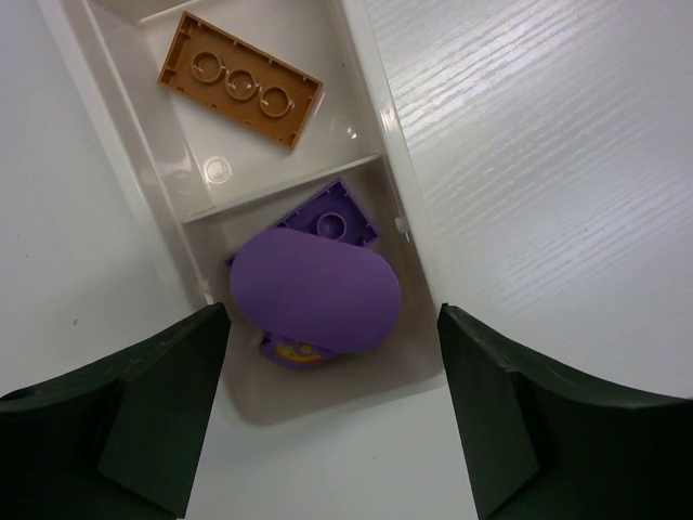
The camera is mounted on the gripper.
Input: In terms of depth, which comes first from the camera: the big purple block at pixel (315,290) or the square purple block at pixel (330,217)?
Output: the big purple block
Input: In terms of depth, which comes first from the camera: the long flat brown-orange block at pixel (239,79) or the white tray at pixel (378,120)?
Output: the white tray
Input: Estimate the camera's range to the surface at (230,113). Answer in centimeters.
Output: roughly 18.7 centimeters
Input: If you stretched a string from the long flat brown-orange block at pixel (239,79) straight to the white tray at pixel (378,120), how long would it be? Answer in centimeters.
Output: roughly 7.6 centimeters
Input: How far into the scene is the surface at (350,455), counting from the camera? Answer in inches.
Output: roughly 9.5 inches
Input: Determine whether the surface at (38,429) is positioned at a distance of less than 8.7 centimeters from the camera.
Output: yep
